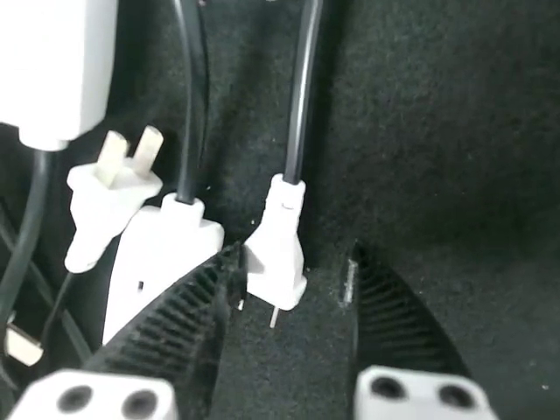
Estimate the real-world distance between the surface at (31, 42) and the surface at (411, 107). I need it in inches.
3.6
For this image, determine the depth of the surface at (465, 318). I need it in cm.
13.7
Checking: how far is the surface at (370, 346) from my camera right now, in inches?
3.4
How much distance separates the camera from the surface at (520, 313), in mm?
135
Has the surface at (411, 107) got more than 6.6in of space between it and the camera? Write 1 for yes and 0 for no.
0
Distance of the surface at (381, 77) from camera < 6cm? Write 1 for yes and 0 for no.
0
